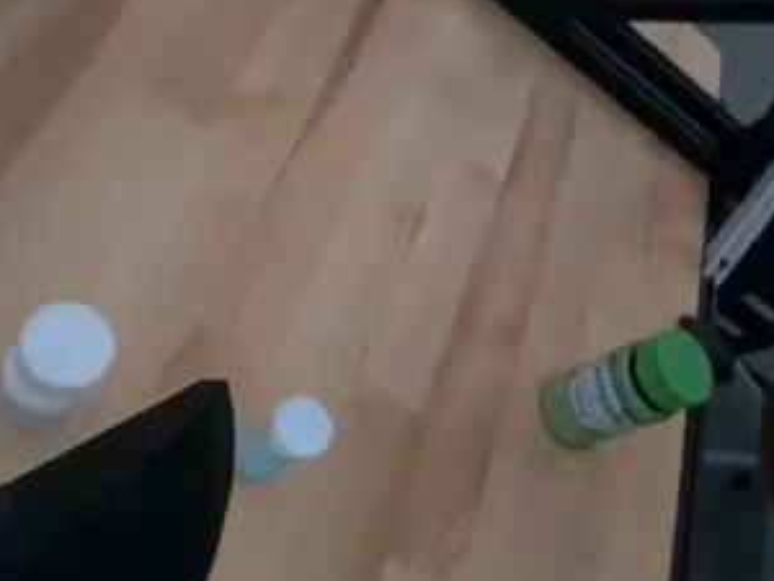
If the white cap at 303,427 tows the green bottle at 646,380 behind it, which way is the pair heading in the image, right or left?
Left
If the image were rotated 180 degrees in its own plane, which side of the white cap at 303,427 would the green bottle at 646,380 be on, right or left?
Left
